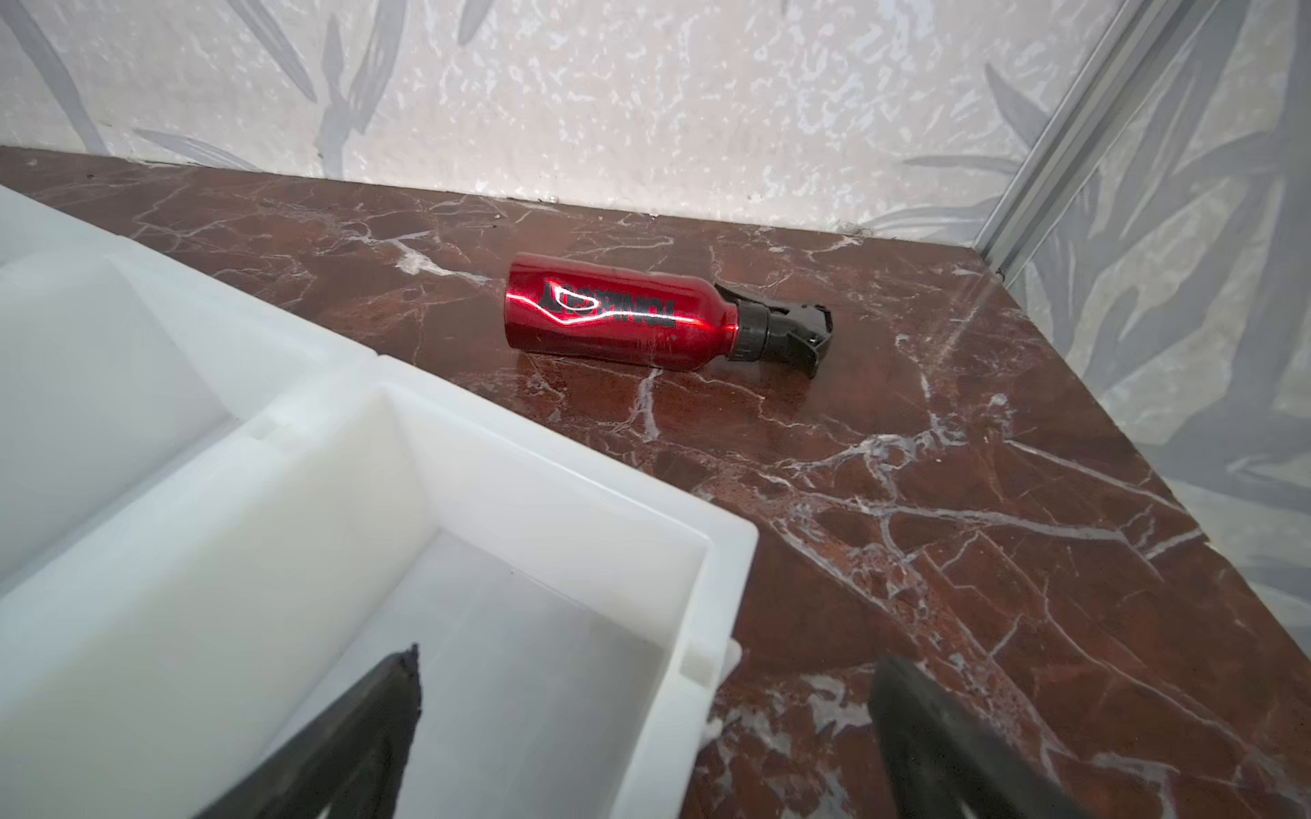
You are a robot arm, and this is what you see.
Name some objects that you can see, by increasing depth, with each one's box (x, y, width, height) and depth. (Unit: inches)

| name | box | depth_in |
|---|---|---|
| white plastic bin | [0, 188, 756, 629] | 4.1 |
| red metal bottle | [504, 254, 328, 123] | 9.0 |

